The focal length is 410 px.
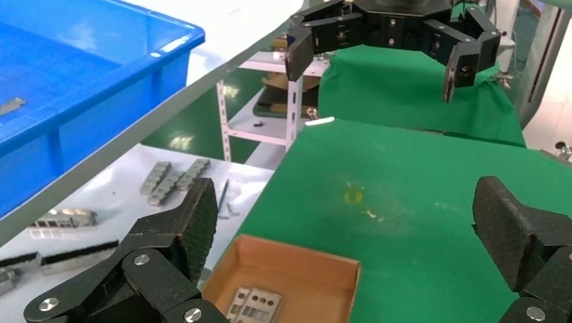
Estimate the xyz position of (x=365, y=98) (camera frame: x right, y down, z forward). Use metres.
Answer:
(0.292, -0.230, 1.459)

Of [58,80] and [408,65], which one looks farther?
[408,65]

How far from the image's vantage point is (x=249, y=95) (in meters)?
2.538

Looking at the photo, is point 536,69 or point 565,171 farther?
point 536,69

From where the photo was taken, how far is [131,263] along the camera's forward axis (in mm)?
105

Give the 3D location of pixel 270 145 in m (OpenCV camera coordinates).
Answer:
(-0.078, -0.085, 2.213)

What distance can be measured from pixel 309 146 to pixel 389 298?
0.405 m

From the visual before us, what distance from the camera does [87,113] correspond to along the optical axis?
317mm

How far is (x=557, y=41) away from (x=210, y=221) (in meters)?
1.961

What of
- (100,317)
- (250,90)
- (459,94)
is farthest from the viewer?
(250,90)

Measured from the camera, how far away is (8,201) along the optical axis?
0.284 meters

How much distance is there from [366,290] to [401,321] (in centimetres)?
6.3

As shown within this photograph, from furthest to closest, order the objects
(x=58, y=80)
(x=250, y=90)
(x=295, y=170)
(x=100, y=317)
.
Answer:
(x=250, y=90), (x=295, y=170), (x=58, y=80), (x=100, y=317)

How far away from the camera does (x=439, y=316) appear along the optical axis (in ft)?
1.723

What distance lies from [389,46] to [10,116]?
32.8 cm

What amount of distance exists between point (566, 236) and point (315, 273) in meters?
0.470

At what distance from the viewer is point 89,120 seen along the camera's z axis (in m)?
0.324

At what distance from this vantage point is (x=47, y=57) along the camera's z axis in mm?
458

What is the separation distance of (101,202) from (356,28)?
0.771 meters

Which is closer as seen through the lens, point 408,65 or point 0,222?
point 0,222

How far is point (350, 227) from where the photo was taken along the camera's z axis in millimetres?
662

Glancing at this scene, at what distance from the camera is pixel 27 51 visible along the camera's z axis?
0.460 metres

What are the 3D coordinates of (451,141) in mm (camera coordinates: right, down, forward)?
(380, -47, 904)
